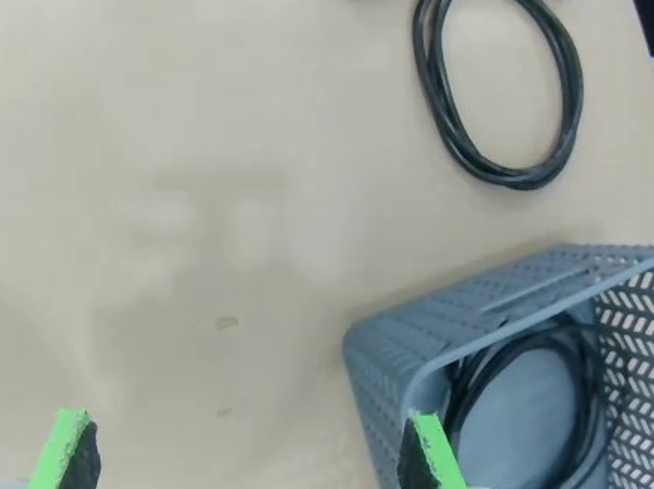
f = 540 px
farther target (the surface at <118, 32>, the surface at <394, 192>):
The surface at <394, 192>
camera depth of the surface at <78, 367>:
12.1 inches
dist the surface at <235, 169> to the surface at <130, 97>:
3.1 inches
the surface at <222, 326> range from camera:
13.0 inches
the surface at <130, 97> camera distance:
12.1 inches
range to the surface at <15, 347>:
11.7 inches
measured depth of the surface at <235, 169>:
12.8 inches
